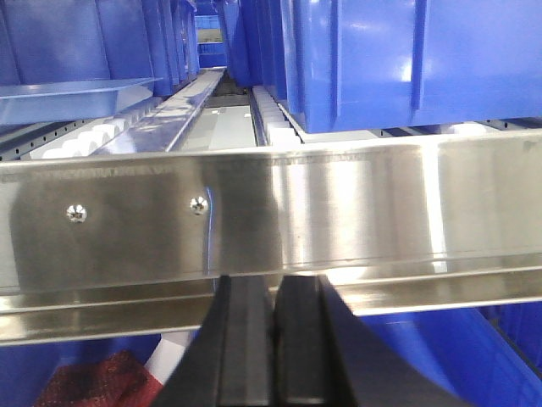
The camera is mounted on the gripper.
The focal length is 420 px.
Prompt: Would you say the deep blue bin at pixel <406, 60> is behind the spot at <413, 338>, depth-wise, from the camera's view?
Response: No

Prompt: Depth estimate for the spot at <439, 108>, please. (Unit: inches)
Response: 13.9 inches

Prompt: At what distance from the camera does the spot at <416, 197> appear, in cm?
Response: 22.2 centimetres

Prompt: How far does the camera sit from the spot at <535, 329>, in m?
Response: 0.675 metres

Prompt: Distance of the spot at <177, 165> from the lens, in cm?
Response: 20.8 centimetres

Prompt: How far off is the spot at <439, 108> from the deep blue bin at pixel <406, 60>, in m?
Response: 0.051 metres

